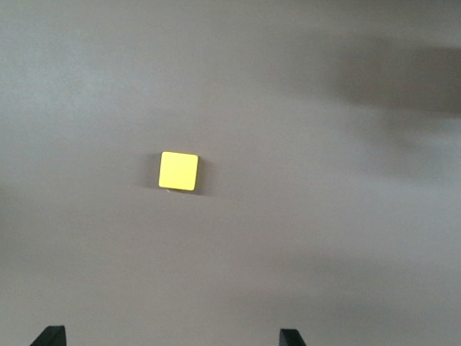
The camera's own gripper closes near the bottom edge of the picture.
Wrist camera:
The small bright yellow cube lies ahead of the gripper tips, along the gripper axis, by 0.356 meters.
